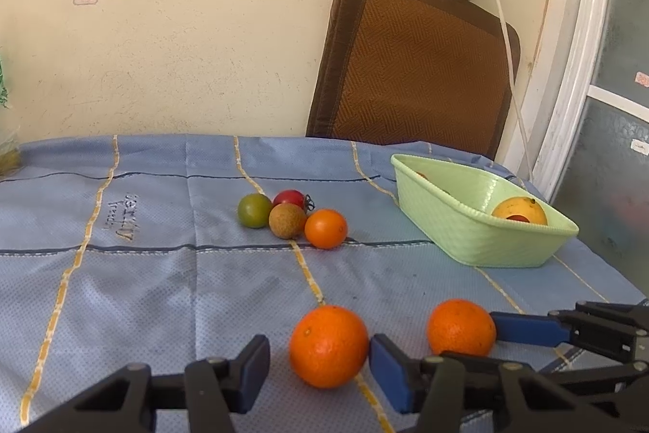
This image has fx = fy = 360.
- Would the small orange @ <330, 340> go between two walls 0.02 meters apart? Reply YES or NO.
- NO
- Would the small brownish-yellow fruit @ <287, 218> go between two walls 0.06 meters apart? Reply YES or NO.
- YES
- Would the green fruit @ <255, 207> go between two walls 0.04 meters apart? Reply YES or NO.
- YES
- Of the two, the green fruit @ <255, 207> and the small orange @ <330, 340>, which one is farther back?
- the green fruit
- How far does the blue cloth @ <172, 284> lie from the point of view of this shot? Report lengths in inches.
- 7.8 inches
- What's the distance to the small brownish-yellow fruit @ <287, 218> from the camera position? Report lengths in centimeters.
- 26.2 centimeters
